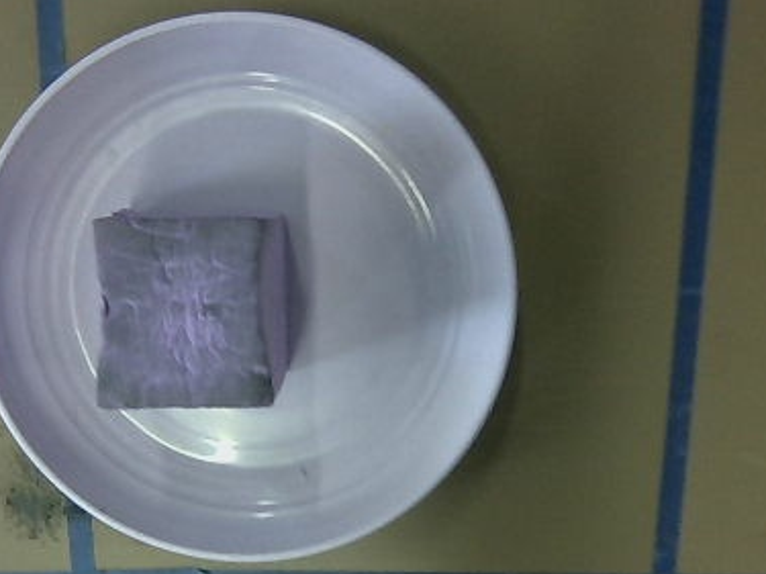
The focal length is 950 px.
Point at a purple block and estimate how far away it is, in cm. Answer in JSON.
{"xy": [197, 284], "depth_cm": 30.3}
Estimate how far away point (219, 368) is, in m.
0.31
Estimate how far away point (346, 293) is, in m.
0.36
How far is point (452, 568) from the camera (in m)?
0.39
